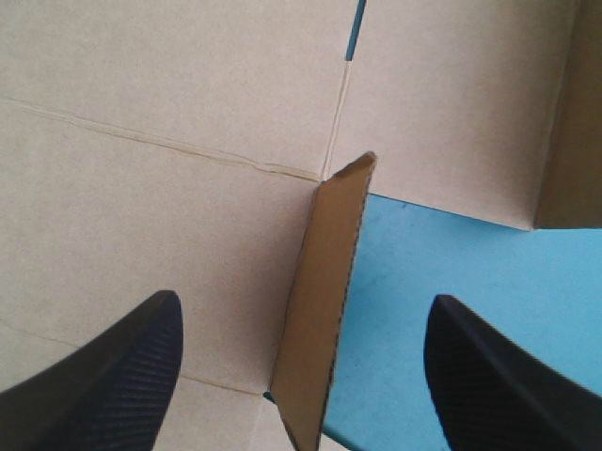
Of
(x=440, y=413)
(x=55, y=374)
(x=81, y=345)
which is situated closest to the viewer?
(x=55, y=374)

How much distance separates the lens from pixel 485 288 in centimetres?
22.6

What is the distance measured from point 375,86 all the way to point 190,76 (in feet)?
0.301

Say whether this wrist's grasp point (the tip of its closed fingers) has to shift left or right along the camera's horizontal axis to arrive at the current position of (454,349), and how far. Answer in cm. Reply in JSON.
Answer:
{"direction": "right", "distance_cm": 3.2}

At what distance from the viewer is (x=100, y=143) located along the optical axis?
22.6 centimetres

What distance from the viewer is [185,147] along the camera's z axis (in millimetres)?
226

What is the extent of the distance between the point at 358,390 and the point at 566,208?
12.5 cm

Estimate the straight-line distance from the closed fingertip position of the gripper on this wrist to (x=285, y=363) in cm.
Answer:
7.6

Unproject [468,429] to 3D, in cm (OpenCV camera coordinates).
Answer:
(3.5, 4.6, 9.6)

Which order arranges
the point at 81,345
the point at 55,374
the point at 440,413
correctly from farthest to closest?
1. the point at 81,345
2. the point at 440,413
3. the point at 55,374

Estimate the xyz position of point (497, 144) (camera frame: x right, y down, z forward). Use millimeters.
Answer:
(97, -29, 231)

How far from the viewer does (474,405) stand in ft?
0.305

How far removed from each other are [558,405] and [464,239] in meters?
0.161

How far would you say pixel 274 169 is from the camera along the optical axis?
22.6 centimetres

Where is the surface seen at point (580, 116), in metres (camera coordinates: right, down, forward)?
(0.128, -0.040, 0.213)

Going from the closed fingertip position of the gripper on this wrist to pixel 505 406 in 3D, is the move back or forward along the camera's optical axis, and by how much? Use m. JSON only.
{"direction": "back", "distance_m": 0.042}

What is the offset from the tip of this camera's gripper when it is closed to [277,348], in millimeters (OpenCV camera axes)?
(-12, 35, 95)

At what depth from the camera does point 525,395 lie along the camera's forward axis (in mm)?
76

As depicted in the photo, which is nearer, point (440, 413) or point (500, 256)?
point (440, 413)

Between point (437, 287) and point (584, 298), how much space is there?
2.79 inches

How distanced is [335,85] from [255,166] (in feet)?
0.187

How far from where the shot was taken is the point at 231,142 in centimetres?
22.7

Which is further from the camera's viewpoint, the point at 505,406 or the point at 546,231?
the point at 546,231

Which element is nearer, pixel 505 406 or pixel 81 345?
pixel 505 406

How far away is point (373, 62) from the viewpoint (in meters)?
0.233

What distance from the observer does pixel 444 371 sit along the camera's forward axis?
4.25 inches

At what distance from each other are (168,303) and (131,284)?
0.122 m
